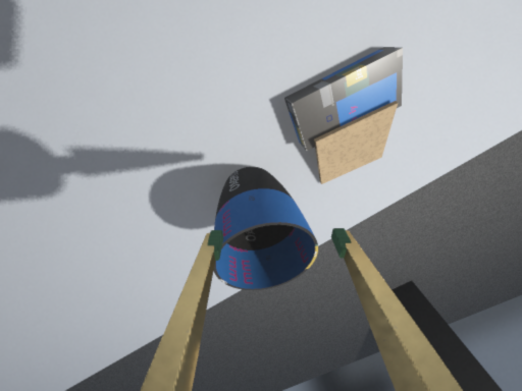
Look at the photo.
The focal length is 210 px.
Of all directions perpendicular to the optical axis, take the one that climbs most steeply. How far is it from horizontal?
About 38°.

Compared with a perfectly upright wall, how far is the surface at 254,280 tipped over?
About 0°.

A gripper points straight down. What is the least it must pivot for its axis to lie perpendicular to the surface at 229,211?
About 87°.

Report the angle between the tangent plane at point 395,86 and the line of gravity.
About 90°.

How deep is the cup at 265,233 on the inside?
About 9.3 centimetres.

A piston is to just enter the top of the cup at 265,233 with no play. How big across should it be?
About 8.1 centimetres.

